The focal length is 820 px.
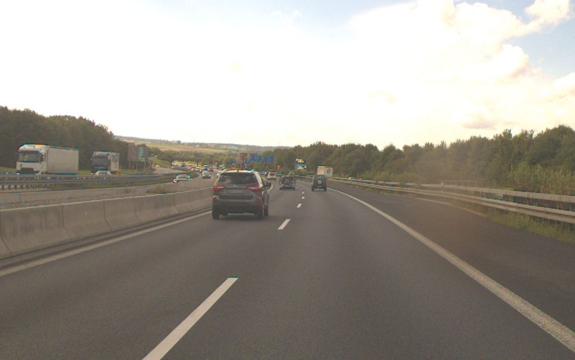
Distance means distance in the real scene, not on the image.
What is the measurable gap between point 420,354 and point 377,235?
14.8 meters

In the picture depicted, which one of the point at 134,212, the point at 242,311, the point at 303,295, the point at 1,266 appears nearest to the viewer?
the point at 242,311

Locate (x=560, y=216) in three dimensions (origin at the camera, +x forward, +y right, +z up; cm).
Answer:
(2295, 785, -100)

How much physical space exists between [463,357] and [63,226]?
14.1m

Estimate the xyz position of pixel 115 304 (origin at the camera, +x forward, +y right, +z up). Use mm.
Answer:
(10186, -2088, -1447)

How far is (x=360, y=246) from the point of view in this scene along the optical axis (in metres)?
18.2

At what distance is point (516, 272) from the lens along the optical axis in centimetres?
1333

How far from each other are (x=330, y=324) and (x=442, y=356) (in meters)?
1.87

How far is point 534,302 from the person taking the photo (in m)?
9.98

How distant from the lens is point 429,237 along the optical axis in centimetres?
2076

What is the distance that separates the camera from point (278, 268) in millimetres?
13784

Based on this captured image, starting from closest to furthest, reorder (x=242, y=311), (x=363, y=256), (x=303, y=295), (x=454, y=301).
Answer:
1. (x=242, y=311)
2. (x=454, y=301)
3. (x=303, y=295)
4. (x=363, y=256)

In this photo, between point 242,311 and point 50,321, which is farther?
point 242,311

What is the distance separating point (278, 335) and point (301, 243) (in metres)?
11.0

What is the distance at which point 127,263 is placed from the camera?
48.3 ft

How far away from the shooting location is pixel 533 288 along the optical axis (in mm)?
11332

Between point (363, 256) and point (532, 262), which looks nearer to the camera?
point (532, 262)

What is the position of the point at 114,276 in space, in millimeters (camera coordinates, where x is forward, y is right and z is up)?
(12800, -2635, -1409)

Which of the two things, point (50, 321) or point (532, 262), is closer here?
point (50, 321)

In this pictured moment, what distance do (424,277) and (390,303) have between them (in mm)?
2850

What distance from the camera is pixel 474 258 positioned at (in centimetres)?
1554

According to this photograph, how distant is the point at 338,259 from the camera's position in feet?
50.1

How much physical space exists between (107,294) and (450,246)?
945 centimetres
